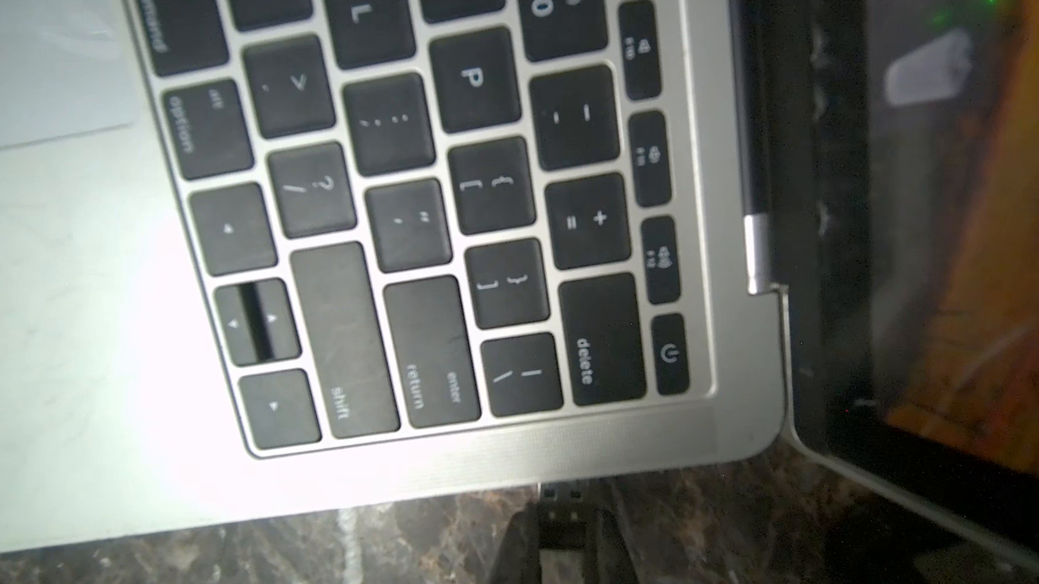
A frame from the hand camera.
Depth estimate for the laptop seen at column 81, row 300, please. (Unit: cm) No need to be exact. 8 cm
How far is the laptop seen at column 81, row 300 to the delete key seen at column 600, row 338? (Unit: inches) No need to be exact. 4 in
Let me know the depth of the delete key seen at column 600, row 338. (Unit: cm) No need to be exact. 8 cm
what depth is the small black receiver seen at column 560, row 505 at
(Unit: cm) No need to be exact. 9 cm
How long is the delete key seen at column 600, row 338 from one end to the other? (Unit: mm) 24 mm
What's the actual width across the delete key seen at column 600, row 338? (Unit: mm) 15 mm
